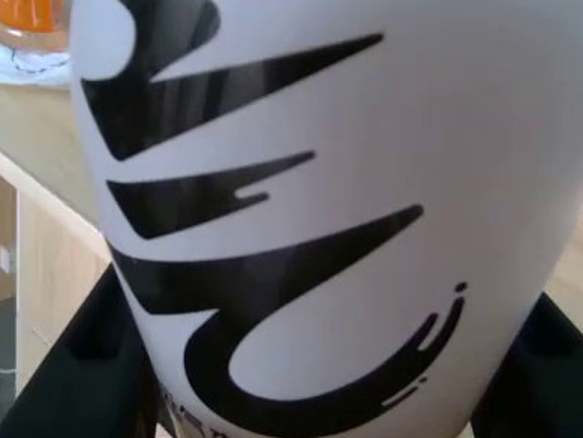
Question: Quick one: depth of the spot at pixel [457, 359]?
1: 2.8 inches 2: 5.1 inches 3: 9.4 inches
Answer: 1

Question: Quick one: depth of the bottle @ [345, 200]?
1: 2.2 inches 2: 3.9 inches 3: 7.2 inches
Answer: 1

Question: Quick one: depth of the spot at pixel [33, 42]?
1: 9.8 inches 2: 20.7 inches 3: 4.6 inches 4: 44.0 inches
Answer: 2

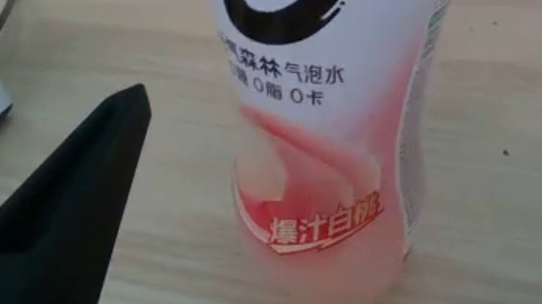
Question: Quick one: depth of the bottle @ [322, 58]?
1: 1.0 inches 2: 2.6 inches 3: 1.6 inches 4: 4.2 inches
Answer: 4

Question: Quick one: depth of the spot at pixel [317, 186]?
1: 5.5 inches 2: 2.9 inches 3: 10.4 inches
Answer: 1

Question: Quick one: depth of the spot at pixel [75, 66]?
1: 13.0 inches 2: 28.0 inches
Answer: 1

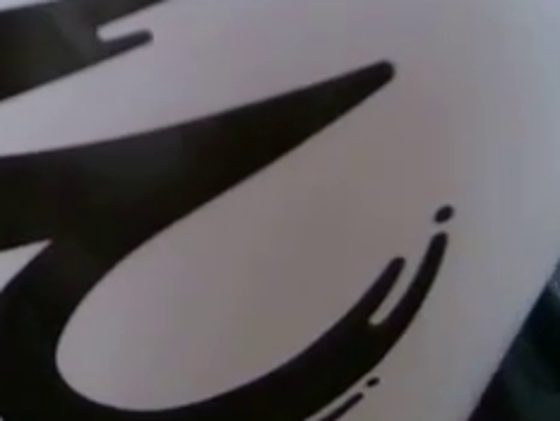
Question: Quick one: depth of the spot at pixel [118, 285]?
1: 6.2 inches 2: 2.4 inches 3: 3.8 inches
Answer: 2

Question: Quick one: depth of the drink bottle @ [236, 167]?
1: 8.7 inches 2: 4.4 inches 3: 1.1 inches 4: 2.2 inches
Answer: 4

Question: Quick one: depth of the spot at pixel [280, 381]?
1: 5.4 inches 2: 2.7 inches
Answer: 2

